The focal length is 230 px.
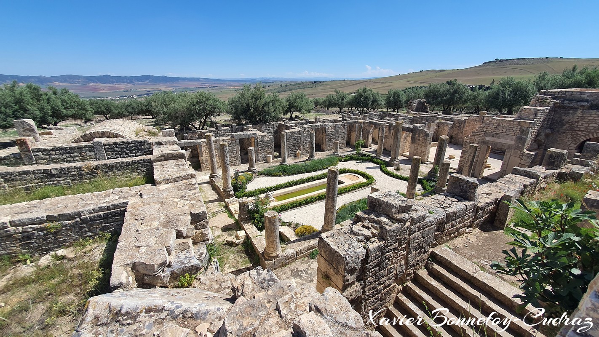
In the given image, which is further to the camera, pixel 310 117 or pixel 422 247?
pixel 310 117

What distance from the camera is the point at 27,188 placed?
23.3 ft

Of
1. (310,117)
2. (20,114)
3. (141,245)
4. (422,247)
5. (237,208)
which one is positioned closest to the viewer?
(141,245)

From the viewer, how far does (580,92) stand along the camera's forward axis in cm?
1373

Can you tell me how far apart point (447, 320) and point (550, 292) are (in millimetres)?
3117

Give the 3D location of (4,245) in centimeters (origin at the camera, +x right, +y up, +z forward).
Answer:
(-595, -156, 473)

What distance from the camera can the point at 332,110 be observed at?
5841cm

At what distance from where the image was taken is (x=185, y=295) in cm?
324

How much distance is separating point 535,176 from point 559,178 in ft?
7.41

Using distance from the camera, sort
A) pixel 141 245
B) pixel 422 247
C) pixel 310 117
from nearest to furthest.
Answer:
pixel 141 245 < pixel 422 247 < pixel 310 117

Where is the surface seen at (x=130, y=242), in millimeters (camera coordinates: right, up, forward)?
(-2978, -1309, 4133)

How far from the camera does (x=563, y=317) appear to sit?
8.70 ft

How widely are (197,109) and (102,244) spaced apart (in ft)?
77.8

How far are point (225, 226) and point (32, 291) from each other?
7150mm

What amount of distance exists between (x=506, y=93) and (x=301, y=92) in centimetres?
2805

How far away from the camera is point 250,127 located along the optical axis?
25.2 m

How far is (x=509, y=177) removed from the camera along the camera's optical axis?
946cm

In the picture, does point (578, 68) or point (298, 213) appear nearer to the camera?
point (298, 213)

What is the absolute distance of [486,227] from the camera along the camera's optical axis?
776 centimetres

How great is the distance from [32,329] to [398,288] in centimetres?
682

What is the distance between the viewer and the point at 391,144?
2225cm

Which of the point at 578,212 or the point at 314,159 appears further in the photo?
the point at 314,159

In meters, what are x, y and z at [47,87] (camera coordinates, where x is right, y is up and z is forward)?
(-30.81, 9.88, 28.73)
